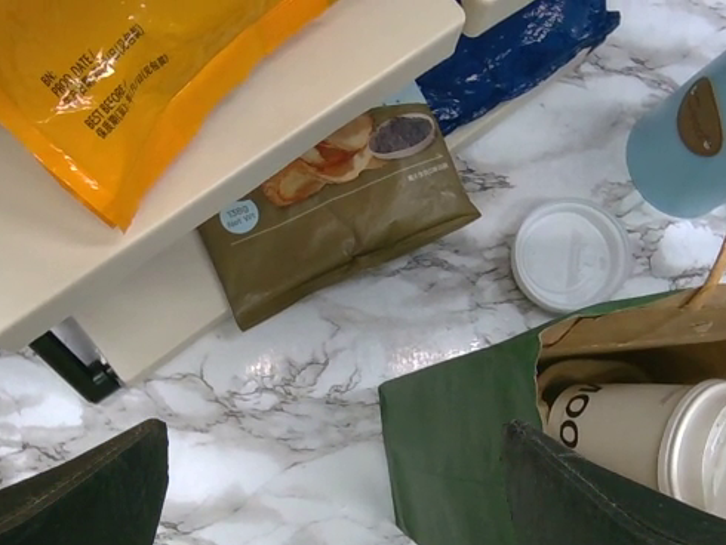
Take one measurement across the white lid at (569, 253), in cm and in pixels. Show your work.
Actual size: about 9.8 cm
Opposite edges: (514, 272), (625, 235)
Size in pixels = sqrt((625 - 514)^2 + (272 - 235)^2) = 117 px
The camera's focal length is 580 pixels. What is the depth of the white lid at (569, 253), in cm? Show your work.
Distance from the camera = focal length * actual size / size in pixels = 580 * 9.8 / 117 = 48.6 cm
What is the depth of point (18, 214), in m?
0.203
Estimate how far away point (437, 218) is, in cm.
41.8
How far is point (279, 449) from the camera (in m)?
0.438
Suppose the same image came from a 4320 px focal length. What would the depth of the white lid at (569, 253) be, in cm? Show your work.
Distance from the camera = focal length * actual size / size in pixels = 4320 * 9.8 / 117 = 361.8 cm
